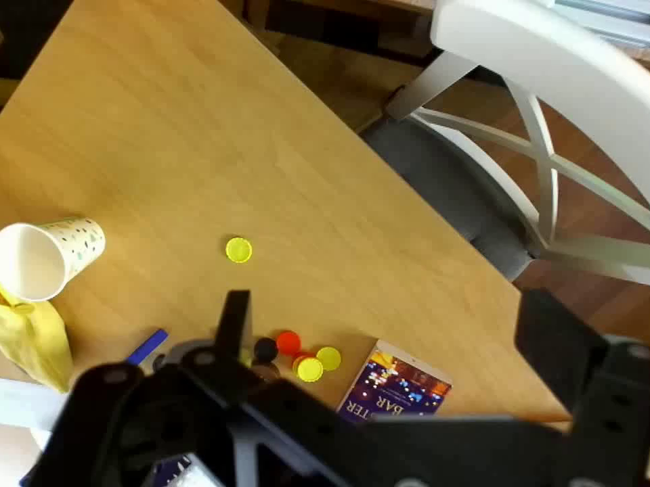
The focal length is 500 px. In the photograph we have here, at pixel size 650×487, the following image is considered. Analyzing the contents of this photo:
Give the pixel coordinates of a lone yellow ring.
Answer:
(238, 251)

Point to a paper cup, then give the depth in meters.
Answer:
(34, 260), 0.577 meters

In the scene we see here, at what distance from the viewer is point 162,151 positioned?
59.2cm

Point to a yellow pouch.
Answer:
[24, 331]

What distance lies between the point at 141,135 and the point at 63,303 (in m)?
0.258

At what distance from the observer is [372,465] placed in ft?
0.244

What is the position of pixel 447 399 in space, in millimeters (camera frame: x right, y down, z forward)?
(153, 196, 634)

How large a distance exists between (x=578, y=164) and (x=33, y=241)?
4.001 feet

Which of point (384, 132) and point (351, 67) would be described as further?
point (351, 67)

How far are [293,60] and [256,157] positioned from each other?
2.441 feet

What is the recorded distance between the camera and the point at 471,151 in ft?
2.495

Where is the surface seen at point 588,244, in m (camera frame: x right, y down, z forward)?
(0.351, 0.002, 0.691)

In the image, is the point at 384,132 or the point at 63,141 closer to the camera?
the point at 63,141

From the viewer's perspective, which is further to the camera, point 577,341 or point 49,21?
point 49,21

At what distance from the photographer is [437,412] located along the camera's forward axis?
638mm

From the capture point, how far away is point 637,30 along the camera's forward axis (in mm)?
525

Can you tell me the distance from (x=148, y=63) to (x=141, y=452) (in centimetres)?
55.2

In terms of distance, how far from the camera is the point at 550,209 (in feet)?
2.332

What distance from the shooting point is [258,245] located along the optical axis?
608 millimetres

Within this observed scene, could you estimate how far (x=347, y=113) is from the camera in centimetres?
126.1
